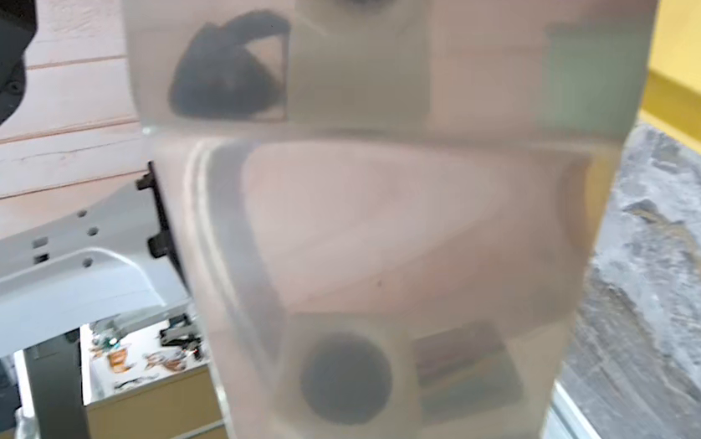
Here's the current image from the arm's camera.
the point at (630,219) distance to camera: 0.19 m
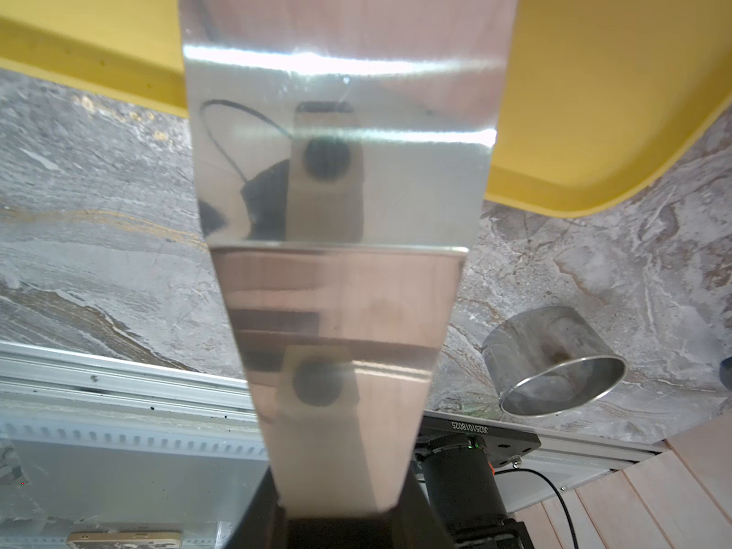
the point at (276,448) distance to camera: 0.06 m
